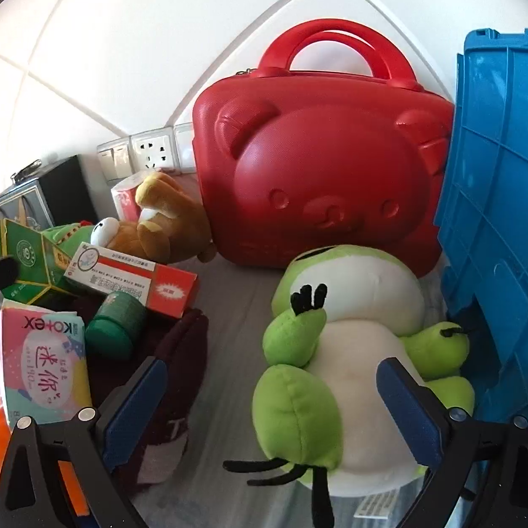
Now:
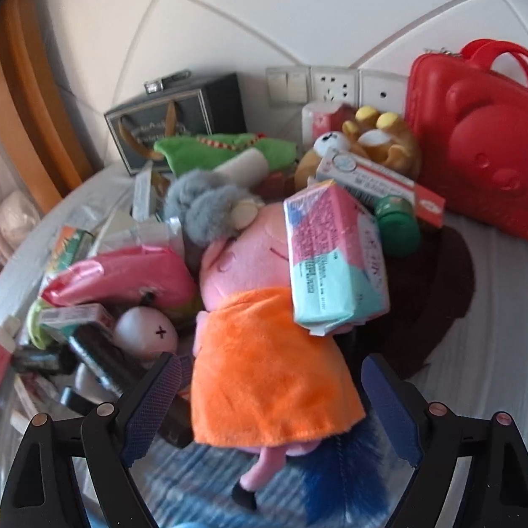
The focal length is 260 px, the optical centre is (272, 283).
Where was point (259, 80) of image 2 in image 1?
[94, 160]
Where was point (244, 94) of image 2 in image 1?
[86, 175]
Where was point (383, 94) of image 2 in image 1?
hidden
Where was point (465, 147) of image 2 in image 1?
[252, 188]
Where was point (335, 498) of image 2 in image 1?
out of view
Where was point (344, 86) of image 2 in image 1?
[161, 149]
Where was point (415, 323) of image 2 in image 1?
hidden
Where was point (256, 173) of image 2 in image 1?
hidden
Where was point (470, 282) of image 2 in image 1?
[172, 398]
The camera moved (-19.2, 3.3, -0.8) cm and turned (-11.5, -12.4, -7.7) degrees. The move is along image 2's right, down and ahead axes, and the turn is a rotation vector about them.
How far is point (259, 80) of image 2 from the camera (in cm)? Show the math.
Same point in image 1: (94, 160)
Lens distortion: too large to triangulate
Estimated depth ≈ 37.4 cm
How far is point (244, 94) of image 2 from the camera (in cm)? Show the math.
Same point in image 1: (86, 175)
Lens distortion: too large to triangulate
Estimated depth ≈ 40.4 cm
